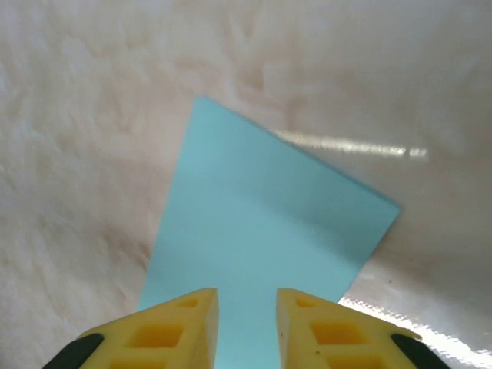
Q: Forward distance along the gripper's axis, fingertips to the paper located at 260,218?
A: 4.1 cm
